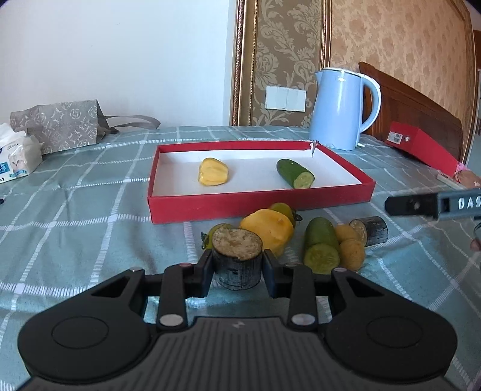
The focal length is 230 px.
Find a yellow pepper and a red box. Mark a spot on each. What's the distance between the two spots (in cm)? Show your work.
Yellow pepper: at (271, 226), depth ≈ 19.0 cm
Red box: at (176, 197), depth ≈ 22.0 cm
Difference in the image plane ≈ 9.3 cm
Depth difference = 22.0 - 19.0 = 3.0 cm
Straight-line distance = √(difference in the image plane² + depth difference²) = √(9.3² + 3.0²) = 9.8 cm
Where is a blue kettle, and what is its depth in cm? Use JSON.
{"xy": [336, 125], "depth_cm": 55.9}
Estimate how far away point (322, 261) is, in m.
0.170
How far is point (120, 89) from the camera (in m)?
0.671
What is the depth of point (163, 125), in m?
0.790
